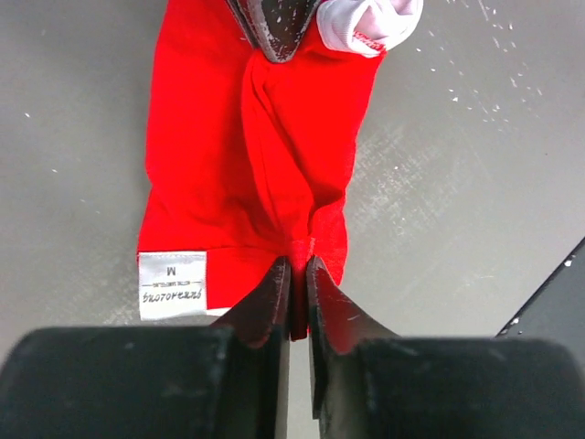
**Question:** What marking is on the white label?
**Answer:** It has dark printed text, including a letter M, that appears upside down.

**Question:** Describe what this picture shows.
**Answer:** A gripper pinches the edge of a red piece of fabric with a white label, while another dark gripper holds it at the top, above a scuffed grey surface.

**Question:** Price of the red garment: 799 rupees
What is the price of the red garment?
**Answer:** 799 rupees

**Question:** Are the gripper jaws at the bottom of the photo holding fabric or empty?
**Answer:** Holding fabric

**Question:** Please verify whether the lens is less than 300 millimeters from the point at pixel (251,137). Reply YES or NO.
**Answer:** YES.

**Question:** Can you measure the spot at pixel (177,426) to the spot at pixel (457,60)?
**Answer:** 236 millimeters.

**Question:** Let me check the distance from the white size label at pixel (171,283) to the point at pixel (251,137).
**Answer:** 83 millimeters.

